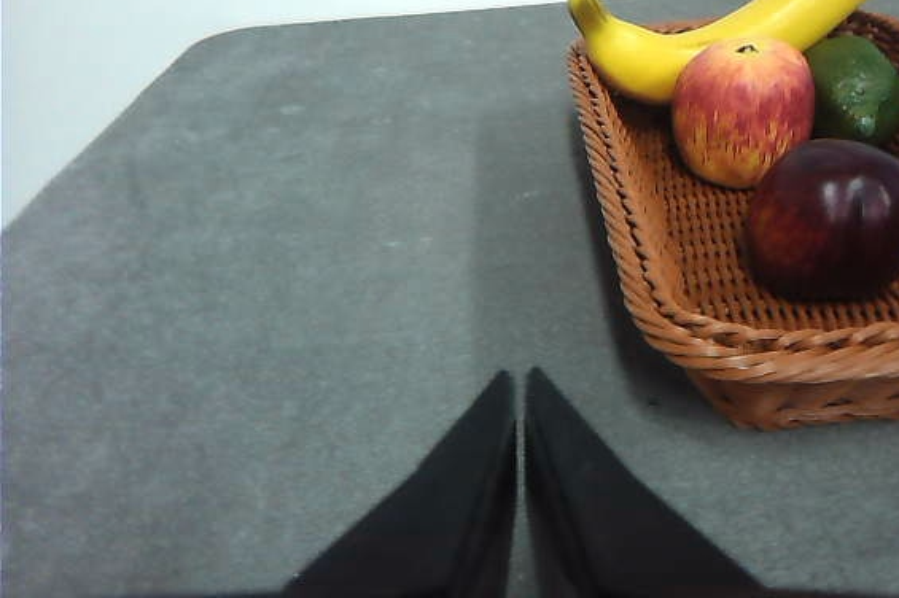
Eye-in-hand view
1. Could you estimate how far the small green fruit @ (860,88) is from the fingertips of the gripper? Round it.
About 30 cm
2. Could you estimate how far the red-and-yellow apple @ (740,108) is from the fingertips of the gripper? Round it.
About 25 cm
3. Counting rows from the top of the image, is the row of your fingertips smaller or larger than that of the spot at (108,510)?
Smaller
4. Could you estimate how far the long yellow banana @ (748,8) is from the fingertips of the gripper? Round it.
About 34 cm
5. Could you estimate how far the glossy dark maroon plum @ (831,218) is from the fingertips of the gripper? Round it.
About 18 cm
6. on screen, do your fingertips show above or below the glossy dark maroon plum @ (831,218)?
Below
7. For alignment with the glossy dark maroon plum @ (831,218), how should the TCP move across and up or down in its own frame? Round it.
Right: 11 cm; down: 2 cm
